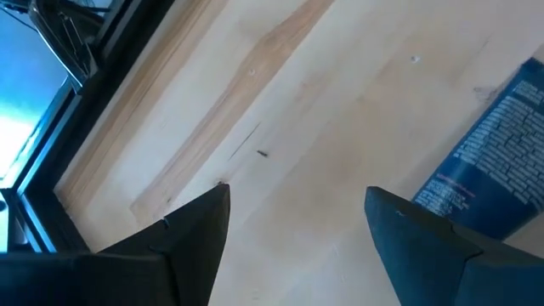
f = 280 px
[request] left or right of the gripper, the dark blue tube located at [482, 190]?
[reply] right
